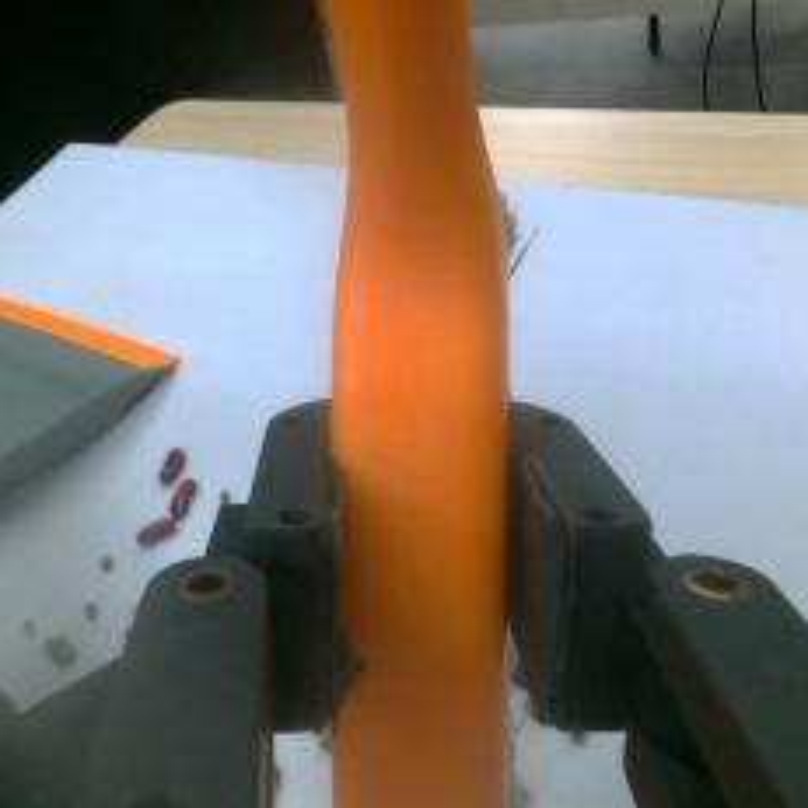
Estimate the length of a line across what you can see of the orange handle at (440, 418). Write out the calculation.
True span ≈ 2.0 cm
Edges: (334, 420), (505, 418)
Span in pixels = sqrt((505 - 334)^2 + (420 - 418)^2) = 171 px
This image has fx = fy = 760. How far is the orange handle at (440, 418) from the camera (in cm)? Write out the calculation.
Distance from the camera = focal length * true span / span in pixels = 760 * 2.0 / 171 = 8.9 cm
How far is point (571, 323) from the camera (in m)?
0.302
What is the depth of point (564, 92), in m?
1.669
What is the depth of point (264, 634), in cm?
6.4
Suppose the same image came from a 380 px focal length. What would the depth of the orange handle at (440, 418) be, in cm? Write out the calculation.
Distance from the camera = focal length * true span / span in pixels = 380 * 2.0 / 171 = 4.4 cm
